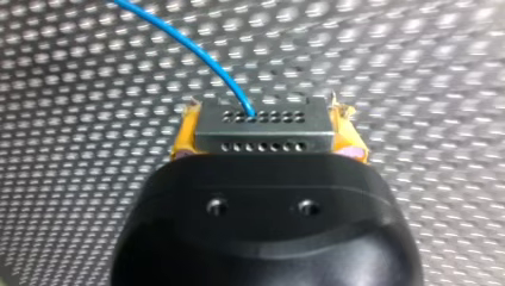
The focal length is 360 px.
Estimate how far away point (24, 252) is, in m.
0.49
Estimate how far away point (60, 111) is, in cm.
34.2
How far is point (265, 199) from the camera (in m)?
0.08
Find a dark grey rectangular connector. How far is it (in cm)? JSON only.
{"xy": [290, 128], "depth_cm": 12.1}
